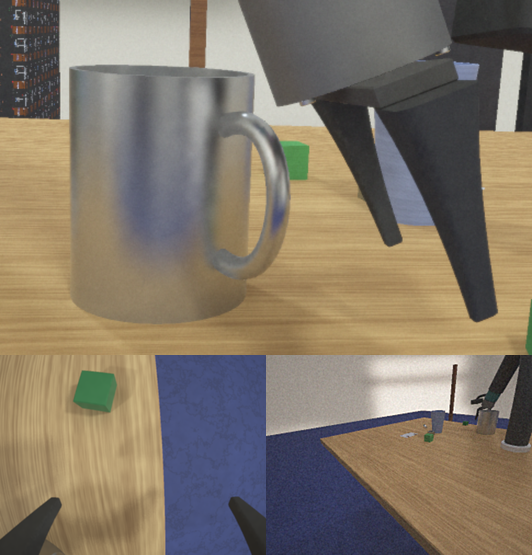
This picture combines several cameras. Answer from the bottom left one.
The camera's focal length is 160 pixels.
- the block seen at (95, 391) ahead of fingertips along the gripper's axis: 2 inches.
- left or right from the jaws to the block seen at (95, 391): Left.
